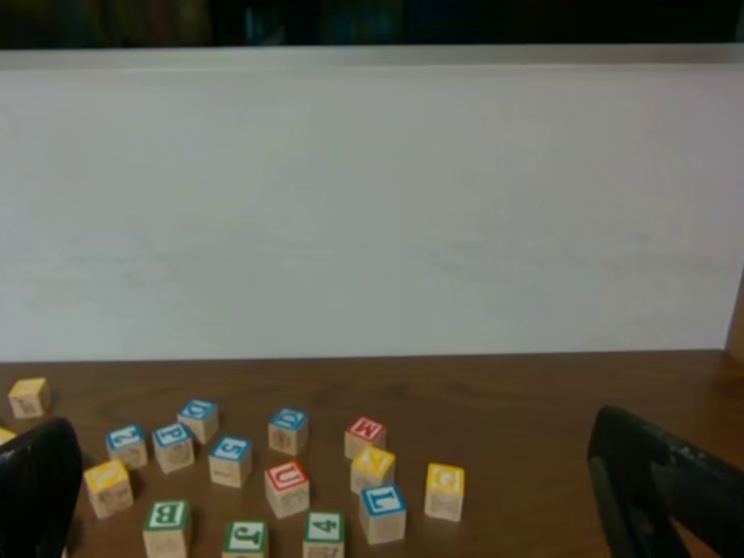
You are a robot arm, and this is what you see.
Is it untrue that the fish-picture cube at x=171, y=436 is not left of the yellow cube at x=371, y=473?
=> Yes.
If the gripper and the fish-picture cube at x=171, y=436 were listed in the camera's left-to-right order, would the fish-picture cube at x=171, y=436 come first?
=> Yes.
